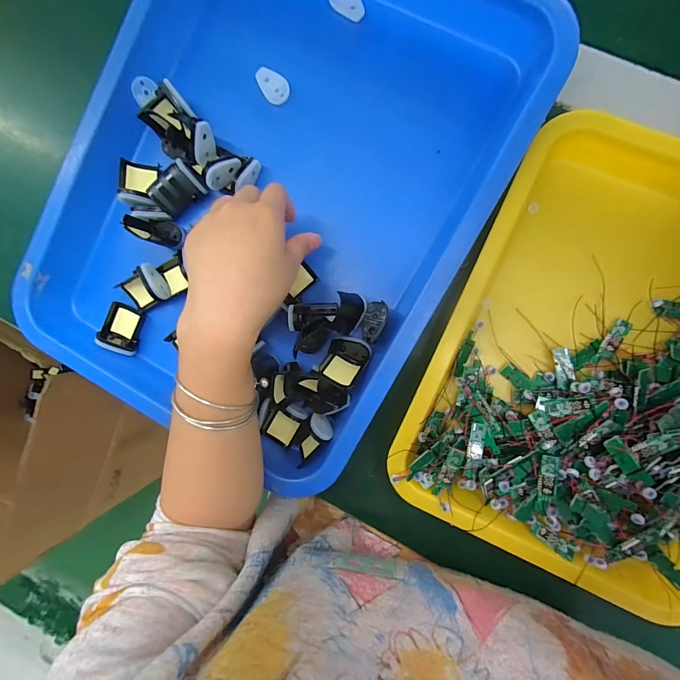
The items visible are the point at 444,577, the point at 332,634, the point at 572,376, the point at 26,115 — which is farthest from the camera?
the point at 26,115

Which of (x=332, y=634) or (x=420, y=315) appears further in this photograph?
(x=420, y=315)

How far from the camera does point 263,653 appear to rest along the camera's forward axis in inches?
7.02

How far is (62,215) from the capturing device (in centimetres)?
30.8

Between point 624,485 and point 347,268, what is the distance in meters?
0.278

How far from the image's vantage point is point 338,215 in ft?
1.050

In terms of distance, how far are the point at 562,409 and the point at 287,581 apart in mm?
236

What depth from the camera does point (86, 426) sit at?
2.091ft

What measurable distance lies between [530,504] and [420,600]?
0.379 feet

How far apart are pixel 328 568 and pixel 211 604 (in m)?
0.076

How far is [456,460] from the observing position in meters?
0.276

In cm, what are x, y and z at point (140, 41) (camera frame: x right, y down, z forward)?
(-16.9, -25.3, 29.0)

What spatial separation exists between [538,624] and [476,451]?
10.8cm

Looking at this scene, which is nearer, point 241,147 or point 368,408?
point 368,408

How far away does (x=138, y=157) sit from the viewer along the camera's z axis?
0.327m

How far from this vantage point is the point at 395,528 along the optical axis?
0.311m

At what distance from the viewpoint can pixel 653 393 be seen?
0.855 ft

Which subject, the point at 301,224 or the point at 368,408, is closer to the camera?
the point at 368,408

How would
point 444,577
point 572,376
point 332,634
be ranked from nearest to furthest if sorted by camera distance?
point 332,634 < point 444,577 < point 572,376

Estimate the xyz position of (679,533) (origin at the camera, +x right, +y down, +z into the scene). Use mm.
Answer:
(263, 150, 265)

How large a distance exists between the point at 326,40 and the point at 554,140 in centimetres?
21.5

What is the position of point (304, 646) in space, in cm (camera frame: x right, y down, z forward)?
(-2.0, 16.7, 18.6)

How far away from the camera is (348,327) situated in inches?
12.07
